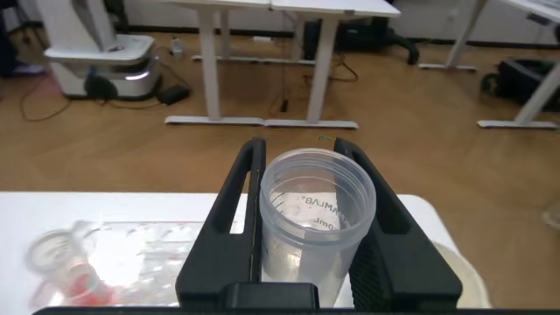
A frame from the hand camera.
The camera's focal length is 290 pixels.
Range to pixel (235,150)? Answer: 5.1 feet
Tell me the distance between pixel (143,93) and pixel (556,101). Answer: 9.9 feet
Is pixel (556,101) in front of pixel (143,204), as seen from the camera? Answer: No
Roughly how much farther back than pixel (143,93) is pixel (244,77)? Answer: 1.3 feet
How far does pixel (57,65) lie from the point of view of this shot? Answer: 5.6 feet
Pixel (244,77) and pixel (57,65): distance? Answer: 4.0 feet
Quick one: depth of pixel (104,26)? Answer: 5.8 feet
